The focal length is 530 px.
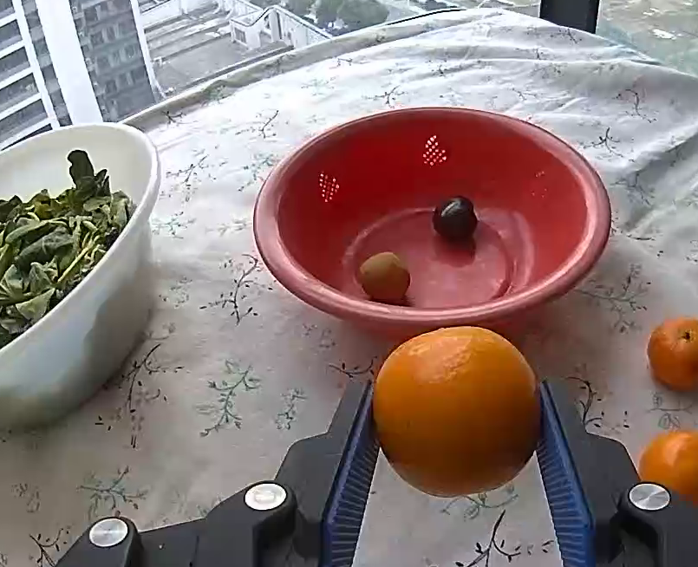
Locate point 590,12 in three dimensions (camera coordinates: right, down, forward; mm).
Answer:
(433, -513, 837)

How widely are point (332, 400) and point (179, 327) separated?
4.49 inches

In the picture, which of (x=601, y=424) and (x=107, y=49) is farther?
(x=107, y=49)

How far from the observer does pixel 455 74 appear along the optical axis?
0.535 meters

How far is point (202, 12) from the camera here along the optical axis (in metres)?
0.614

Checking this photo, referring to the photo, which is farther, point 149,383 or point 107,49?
point 107,49

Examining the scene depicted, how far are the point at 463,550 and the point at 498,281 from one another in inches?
6.52

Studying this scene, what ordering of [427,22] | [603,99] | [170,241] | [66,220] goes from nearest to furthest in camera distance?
1. [66,220]
2. [170,241]
3. [603,99]
4. [427,22]

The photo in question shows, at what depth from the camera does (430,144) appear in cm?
36.6

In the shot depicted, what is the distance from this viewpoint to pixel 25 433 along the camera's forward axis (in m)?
0.275

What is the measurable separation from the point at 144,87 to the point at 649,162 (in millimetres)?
593

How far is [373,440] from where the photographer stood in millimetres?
112

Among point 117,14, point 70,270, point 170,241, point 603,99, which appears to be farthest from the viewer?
point 117,14

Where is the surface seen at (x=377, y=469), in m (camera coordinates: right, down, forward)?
(0.011, 0.087, 0.241)

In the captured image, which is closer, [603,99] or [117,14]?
[603,99]

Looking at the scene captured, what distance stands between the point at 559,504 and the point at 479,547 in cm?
14.2

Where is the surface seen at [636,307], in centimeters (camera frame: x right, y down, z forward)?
(16.8, 1.5, 28.4)

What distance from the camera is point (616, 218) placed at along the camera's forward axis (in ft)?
1.122

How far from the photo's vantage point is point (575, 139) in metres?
0.423

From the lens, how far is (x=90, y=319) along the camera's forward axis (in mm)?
257

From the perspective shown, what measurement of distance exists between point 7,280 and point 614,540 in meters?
0.315

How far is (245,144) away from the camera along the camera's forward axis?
47.1 centimetres

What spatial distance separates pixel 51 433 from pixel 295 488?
258mm
